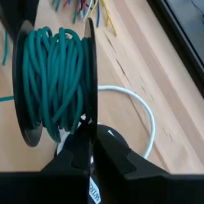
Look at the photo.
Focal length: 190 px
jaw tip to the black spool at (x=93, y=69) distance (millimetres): 38
